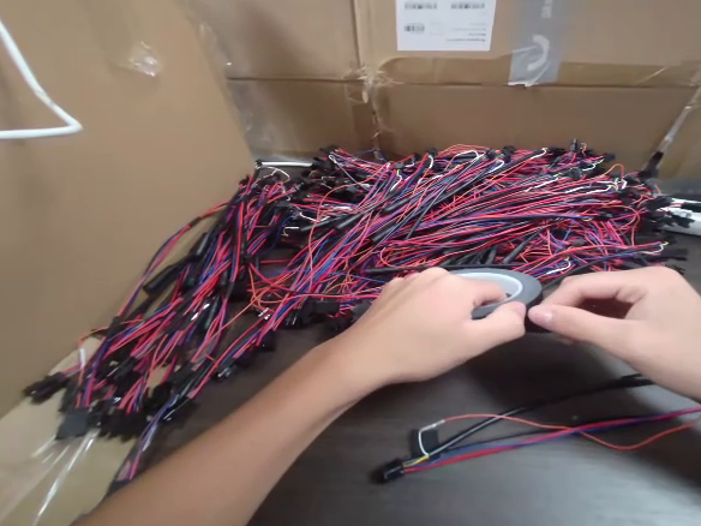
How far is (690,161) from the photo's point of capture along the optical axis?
1.262ft

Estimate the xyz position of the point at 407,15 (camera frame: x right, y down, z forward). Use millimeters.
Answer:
(56, -334, 329)

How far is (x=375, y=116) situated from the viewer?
45.4 cm

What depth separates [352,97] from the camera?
44.0cm

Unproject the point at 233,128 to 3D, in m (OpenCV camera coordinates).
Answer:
(-0.143, -0.222, 0.459)

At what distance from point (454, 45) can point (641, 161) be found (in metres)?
0.307

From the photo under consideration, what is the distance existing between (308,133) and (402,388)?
440mm

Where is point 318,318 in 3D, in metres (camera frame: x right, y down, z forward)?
(-0.023, 0.057, 0.327)

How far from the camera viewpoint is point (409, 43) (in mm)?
352

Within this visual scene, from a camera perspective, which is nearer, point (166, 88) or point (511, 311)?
point (511, 311)

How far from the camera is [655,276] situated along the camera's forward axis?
0.609ft

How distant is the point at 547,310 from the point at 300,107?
443mm

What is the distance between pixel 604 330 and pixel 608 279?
37 millimetres

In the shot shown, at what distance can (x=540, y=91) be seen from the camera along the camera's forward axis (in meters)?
0.360

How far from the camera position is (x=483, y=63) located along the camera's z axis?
345 mm

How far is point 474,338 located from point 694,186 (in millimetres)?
472

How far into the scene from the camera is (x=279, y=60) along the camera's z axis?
0.419 m

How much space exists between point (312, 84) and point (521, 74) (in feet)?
0.820

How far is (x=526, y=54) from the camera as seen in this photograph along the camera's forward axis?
0.327 m
